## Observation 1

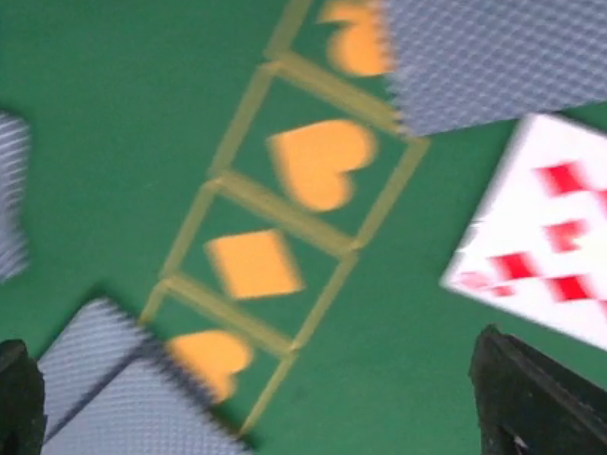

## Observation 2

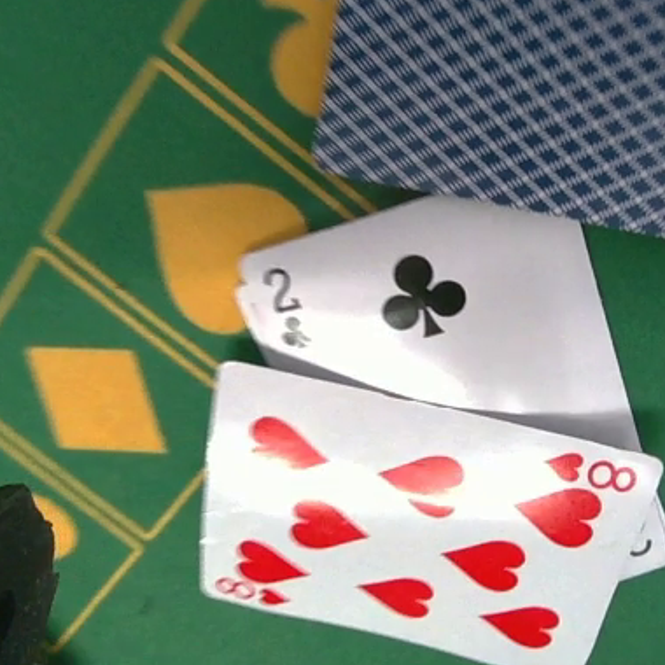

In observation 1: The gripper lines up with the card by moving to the right.
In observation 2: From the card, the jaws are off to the left as seen in the photo.
